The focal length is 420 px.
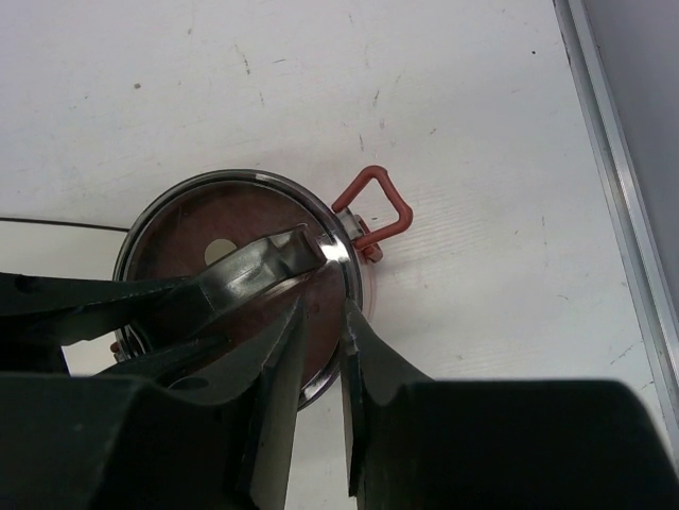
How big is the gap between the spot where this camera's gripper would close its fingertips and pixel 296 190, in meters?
0.095

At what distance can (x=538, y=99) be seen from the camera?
0.355m

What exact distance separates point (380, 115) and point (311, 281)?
0.700 feet

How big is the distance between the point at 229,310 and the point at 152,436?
155 mm

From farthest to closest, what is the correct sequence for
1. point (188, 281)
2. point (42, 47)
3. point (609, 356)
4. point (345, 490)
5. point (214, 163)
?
point (42, 47)
point (214, 163)
point (345, 490)
point (609, 356)
point (188, 281)

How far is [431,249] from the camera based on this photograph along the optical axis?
36.1 cm

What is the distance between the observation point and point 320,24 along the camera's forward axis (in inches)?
15.10

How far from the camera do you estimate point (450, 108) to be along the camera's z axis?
36.4cm

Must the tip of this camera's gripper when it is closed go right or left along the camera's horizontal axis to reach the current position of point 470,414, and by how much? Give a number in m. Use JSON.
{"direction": "right", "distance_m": 0.017}

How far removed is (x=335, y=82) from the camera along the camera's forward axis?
37.9cm

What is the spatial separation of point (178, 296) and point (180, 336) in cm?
1.9

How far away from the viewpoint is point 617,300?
339 millimetres

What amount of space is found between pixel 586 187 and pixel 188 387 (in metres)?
0.370

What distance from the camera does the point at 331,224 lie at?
21.9 cm

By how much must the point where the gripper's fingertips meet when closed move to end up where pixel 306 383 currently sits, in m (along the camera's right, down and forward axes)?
(-0.012, 0.048, 0.073)

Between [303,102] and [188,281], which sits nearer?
[188,281]

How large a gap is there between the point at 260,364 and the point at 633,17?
417 millimetres

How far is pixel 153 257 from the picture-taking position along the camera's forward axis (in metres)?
0.241

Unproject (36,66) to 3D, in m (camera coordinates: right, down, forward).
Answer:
(-0.311, -0.199, 0.421)

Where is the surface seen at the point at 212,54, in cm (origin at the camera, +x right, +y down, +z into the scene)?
(-12.2, -19.8, 39.6)

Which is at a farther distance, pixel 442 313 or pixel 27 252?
pixel 27 252

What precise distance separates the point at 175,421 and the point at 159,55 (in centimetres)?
44.8

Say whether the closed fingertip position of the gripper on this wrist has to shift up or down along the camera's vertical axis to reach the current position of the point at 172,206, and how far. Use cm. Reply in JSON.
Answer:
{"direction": "up", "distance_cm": 4.8}

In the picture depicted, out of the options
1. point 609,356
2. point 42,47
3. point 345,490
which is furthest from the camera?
point 42,47

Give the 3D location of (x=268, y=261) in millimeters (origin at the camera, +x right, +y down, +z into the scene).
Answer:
(-33, 0, 196)

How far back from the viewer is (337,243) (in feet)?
0.718

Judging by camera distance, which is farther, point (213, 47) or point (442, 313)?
point (213, 47)
